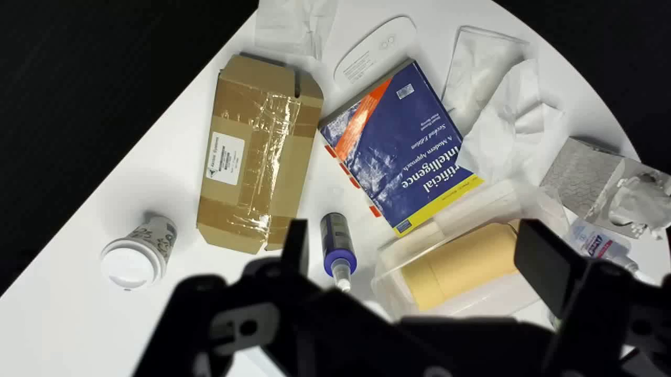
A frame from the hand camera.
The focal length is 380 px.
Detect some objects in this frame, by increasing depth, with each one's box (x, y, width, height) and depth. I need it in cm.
1. white paper coffee cup: [101, 216, 76, 75]; 55.7 cm
2. purple marker: [321, 213, 36, 79]; 55.9 cm
3. brown cardboard box: [197, 56, 126, 197]; 56.8 cm
4. clear plastic bag: [255, 0, 83, 60]; 58.4 cm
5. crumpled white tissue: [609, 176, 62, 59]; 58.5 cm
6. gray tissue box: [542, 138, 129, 101]; 62.0 cm
7. blue textbook: [319, 60, 163, 176]; 62.2 cm
8. crumpled white tissue: [442, 26, 86, 109]; 62.3 cm
9. crumpled white tissue: [456, 59, 106, 124]; 63.6 cm
10. yellow cylindrical object: [402, 221, 115, 90]; 67.0 cm
11. clear plastic bottle: [566, 218, 72, 55]; 70.8 cm
12. clear plastic container: [371, 180, 197, 139]; 71.2 cm

